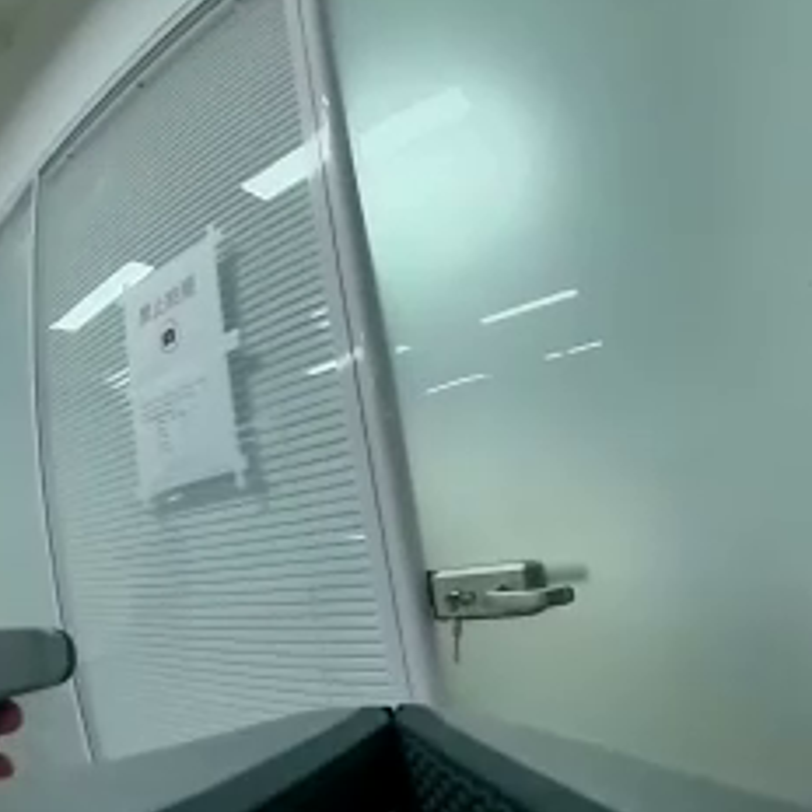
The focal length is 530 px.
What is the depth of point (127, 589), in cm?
109.8
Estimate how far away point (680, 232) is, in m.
0.582
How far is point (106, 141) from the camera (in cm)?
116.8
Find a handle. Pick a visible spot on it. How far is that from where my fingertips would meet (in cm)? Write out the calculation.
Where the fingertips would meet: at (362, 695), depth ≈ 10.7 cm
Handle: at (505, 596), depth ≈ 68.3 cm
Forward = object depth - fingertip depth = 68.3 - 10.7 = 57.6 cm
Right of the fingertips ≈ 15.5 cm
Down from the fingertips ≈ 14.7 cm
Straight-line distance = sqrt(forward^2 + right^2 + down^2) = sqrt(57.6^2 + 15.5^2 + 14.7^2) = 61.4 cm
